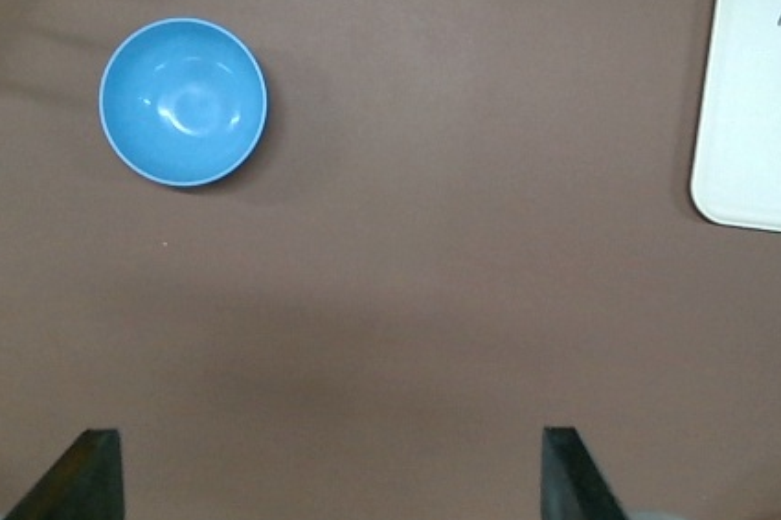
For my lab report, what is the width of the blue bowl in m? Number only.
0.134
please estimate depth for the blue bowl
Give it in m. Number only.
0.605
